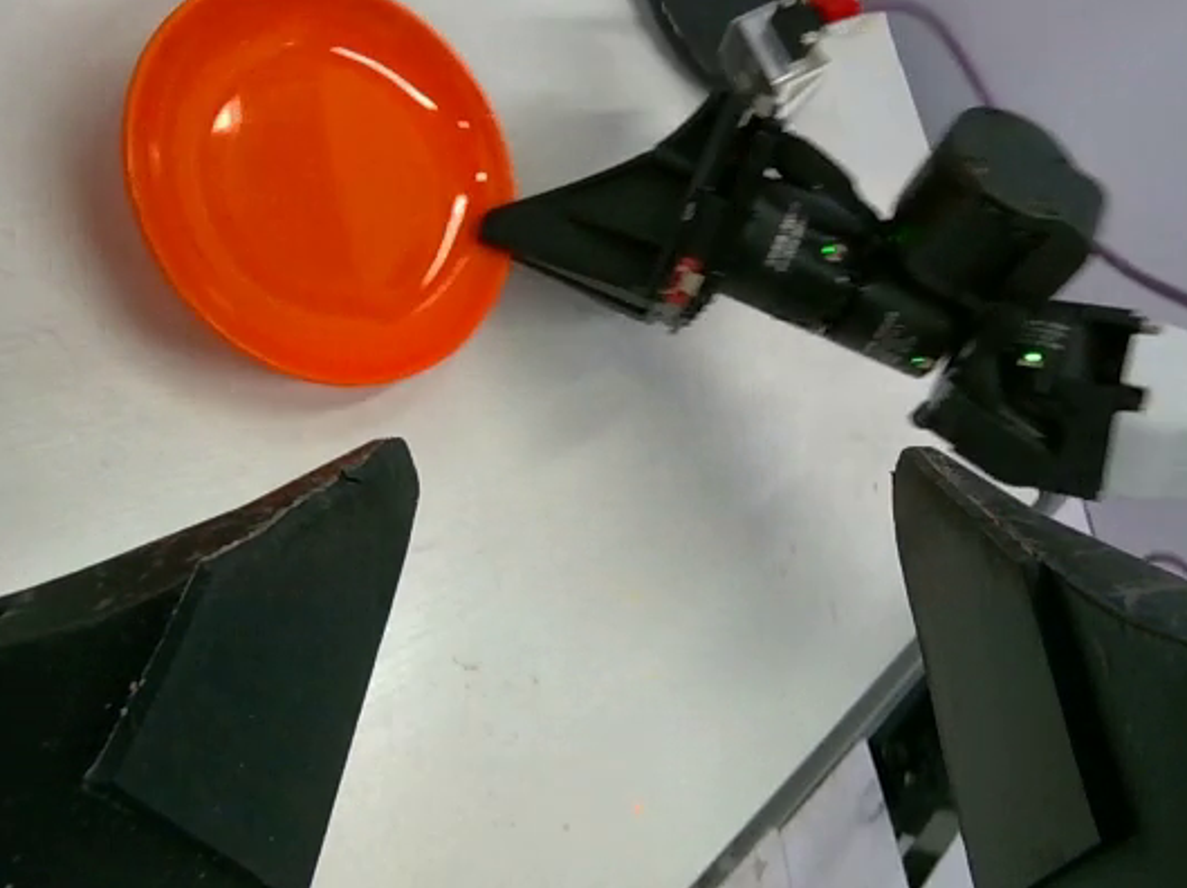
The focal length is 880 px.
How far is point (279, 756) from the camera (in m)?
0.103
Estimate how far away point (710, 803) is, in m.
0.443
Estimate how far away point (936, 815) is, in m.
0.565
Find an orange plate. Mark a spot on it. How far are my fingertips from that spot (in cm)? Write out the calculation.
Where the fingertips would meet: pixel (649, 464), depth ≈ 14.9 cm
Orange plate: pixel (317, 160), depth ≈ 33.5 cm
Forward = object depth − fingertip depth = 33.5 − 14.9 = 18.6 cm
Right of the fingertips ≈ -13.4 cm
Down from the fingertips ≈ -9.5 cm
Straight-line distance = √(forward² + right² + down²) = √(18.6² + (-13.4)² + (-9.5)²) = 24.8 cm
